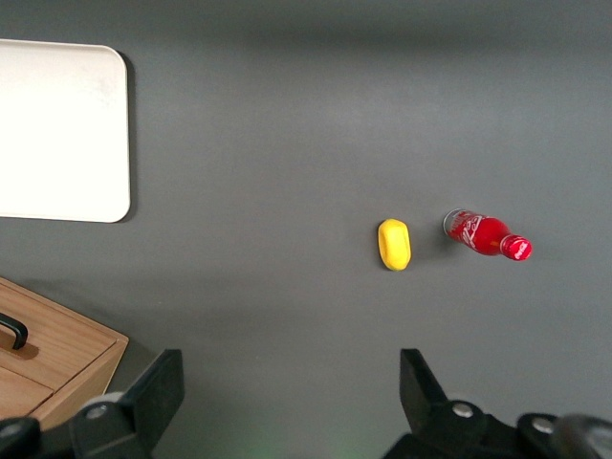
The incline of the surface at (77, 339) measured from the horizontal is 86 degrees.
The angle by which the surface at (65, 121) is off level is 0 degrees.
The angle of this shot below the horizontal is 81 degrees.
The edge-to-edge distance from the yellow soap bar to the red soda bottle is 5.9 centimeters.
